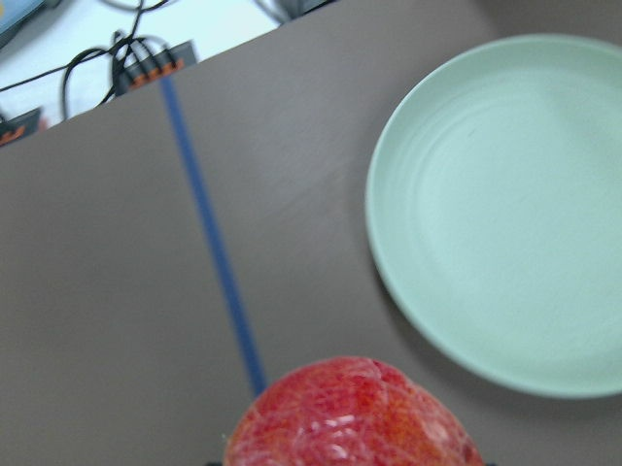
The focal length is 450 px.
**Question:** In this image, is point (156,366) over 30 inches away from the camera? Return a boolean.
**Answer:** false

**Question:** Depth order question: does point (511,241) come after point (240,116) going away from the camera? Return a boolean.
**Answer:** false

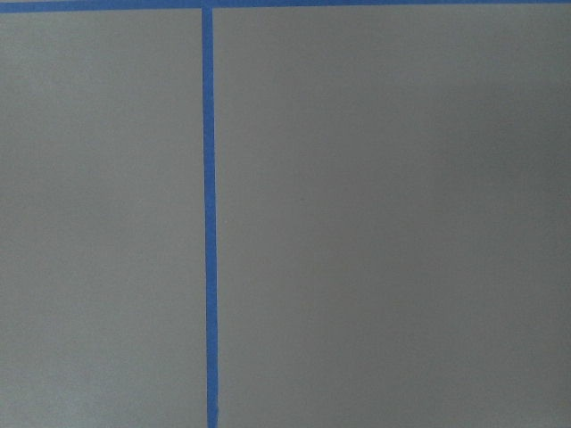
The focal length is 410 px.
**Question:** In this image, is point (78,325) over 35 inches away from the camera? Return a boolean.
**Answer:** false

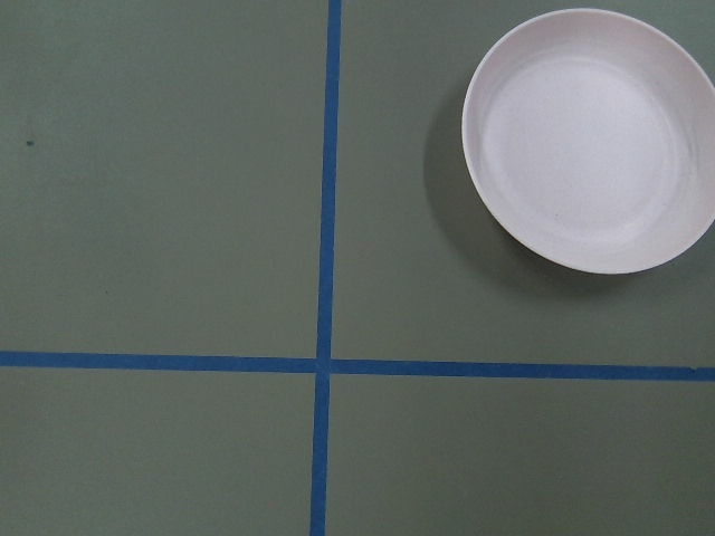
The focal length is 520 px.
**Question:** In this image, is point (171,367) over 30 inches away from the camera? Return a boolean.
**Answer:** false

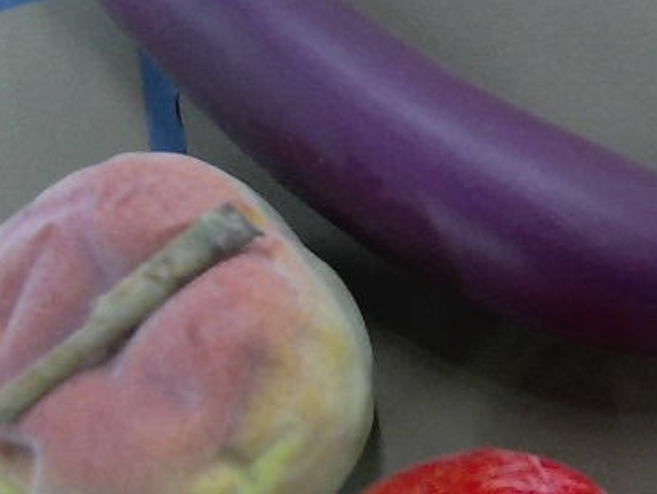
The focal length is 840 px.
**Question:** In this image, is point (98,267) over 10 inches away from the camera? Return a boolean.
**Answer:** false

